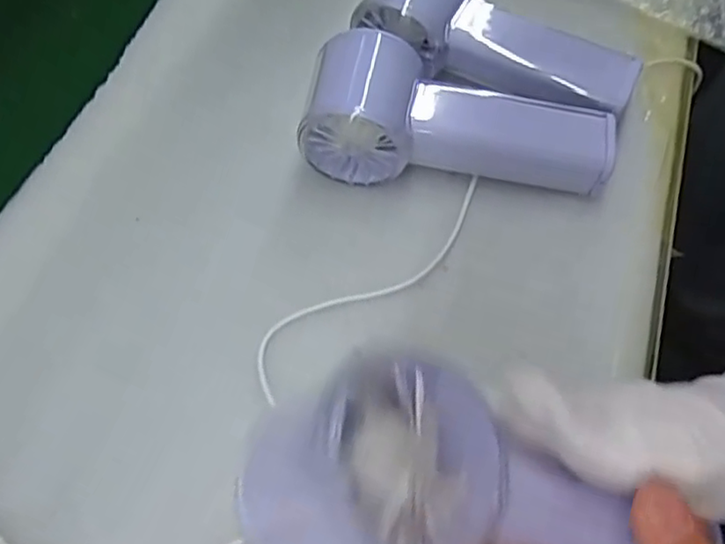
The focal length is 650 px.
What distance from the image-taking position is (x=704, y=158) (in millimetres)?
496

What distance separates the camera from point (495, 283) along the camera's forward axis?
0.317 meters

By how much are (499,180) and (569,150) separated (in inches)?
1.45

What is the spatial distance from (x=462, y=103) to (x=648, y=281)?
125mm

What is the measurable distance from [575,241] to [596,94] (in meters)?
0.078

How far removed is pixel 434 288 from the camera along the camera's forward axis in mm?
312

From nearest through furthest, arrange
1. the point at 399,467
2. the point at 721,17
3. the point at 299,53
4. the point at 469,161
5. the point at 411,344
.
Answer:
the point at 399,467, the point at 411,344, the point at 469,161, the point at 721,17, the point at 299,53

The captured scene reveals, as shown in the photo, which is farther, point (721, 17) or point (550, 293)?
point (721, 17)

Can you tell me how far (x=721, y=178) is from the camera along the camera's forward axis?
501 millimetres

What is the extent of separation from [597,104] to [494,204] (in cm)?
7.3

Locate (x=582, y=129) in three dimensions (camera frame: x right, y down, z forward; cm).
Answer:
(10.9, -7.0, 32.0)

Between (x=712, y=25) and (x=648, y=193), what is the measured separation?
0.124 m

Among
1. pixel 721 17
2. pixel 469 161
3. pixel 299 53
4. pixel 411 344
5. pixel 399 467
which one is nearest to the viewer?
pixel 399 467

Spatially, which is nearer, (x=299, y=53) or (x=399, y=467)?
(x=399, y=467)

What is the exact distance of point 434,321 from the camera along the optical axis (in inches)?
11.87

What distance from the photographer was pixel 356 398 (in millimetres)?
171

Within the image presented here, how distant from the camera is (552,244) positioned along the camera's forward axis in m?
0.326

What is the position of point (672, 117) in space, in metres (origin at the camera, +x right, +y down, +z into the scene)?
(0.171, -0.085, 0.357)

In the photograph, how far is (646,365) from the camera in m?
0.293

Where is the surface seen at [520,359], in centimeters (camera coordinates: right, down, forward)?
(7.1, 3.9, 29.1)

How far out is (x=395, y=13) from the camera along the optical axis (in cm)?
33.6

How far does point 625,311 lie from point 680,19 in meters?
0.194

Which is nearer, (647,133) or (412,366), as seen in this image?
(412,366)
